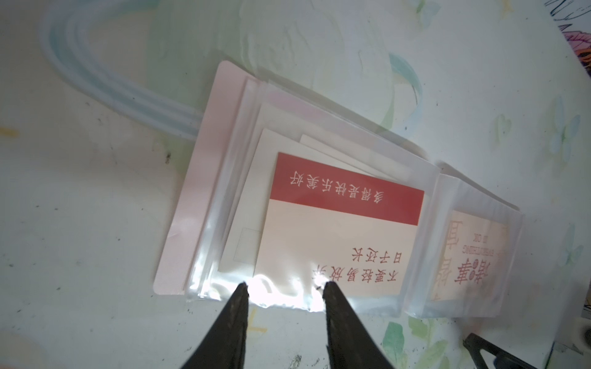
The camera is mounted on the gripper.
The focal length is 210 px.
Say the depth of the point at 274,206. approx. 14.5 centimetres
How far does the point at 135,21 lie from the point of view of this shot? approx. 11.5 centimetres
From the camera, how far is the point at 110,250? approx. 12.0 centimetres
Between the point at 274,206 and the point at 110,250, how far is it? approx. 9.9 centimetres
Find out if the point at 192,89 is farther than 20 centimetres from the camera no
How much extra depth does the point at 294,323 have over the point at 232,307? approx. 9.7 centimetres
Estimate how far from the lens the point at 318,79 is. approx. 16.2 centimetres
